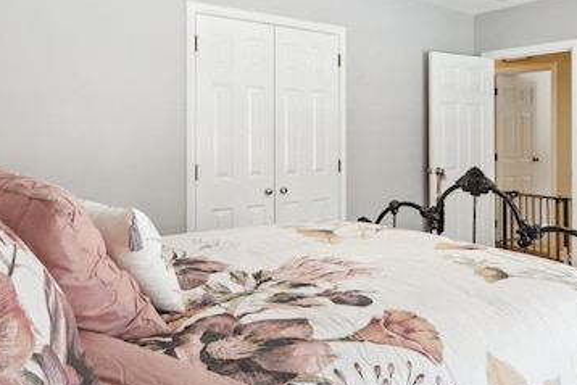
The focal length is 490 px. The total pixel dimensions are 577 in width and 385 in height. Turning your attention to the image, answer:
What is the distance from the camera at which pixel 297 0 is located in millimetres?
3389

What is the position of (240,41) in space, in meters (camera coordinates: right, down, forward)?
(-0.31, -1.01, 3.17)

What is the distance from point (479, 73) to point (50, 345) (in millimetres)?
4397

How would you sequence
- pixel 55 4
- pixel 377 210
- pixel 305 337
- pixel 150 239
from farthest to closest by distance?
pixel 377 210
pixel 55 4
pixel 150 239
pixel 305 337

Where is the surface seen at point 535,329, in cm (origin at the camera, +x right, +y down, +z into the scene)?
(57, 31, 117)

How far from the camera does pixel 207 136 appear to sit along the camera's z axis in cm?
311

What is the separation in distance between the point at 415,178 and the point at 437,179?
191 mm

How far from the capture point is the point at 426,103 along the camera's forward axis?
4.18 meters

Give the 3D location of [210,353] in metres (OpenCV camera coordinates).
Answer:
(-0.15, 0.31, 1.01)

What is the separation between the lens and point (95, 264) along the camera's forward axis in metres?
1.03

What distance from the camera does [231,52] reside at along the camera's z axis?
3.15m

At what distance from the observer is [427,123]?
417cm

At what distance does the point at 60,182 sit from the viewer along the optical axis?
2.68 m

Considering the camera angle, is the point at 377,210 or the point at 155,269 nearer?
the point at 155,269

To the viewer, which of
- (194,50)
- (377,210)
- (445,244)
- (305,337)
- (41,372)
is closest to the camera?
(41,372)

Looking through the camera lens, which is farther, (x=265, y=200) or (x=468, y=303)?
(x=265, y=200)

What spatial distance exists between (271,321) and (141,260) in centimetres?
34

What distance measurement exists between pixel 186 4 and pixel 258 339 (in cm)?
245

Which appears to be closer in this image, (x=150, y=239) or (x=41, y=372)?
(x=41, y=372)

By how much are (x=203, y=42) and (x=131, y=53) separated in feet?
1.51

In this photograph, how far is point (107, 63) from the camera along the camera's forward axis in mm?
2724

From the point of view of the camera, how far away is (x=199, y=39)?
3.01 metres

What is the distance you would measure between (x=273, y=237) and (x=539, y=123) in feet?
16.9
